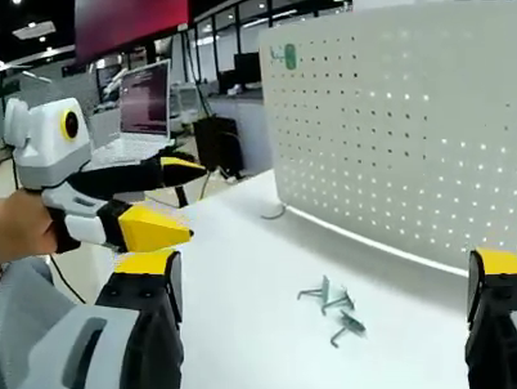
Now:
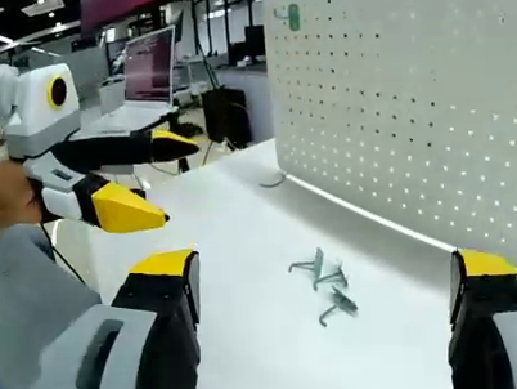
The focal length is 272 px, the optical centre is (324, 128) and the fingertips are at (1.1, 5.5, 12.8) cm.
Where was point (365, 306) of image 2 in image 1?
[373, 327]
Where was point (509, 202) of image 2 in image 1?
[500, 223]
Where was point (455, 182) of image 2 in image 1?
[449, 207]
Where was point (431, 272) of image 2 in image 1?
[437, 293]
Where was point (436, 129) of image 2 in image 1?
[430, 161]
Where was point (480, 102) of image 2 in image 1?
[471, 135]
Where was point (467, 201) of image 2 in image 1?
[460, 224]
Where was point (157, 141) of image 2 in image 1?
[167, 167]
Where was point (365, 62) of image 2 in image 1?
[361, 99]
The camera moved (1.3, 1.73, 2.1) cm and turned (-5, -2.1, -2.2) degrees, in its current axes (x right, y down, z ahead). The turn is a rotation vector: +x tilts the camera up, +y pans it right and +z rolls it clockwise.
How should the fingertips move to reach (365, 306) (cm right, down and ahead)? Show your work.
Same point in image 1: (373, 327)
Lens distortion: too large to triangulate
Estimated depth ~ 26.2 cm
Right of the camera ~ 4.7 cm
Down from the camera ~ 20.5 cm
Offset = (right, down, depth) - fingertips = (4.7, 20.5, 26.2) - (1.1, 5.5, 12.8) = (3.6, 15.0, 13.4) cm
If I closed now, would that point be between the fingertips? no
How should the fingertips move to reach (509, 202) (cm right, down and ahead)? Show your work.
Same point in image 1: (500, 223)
Lens distortion: too large to triangulate
Estimated depth ~ 25.5 cm
Right of the camera ~ 21.6 cm
Down from the camera ~ 8.7 cm
Offset = (right, down, depth) - fingertips = (21.6, 8.7, 25.5) - (1.1, 5.5, 12.8) = (20.5, 3.2, 12.7) cm
If I closed now, would that point be between the fingertips? no
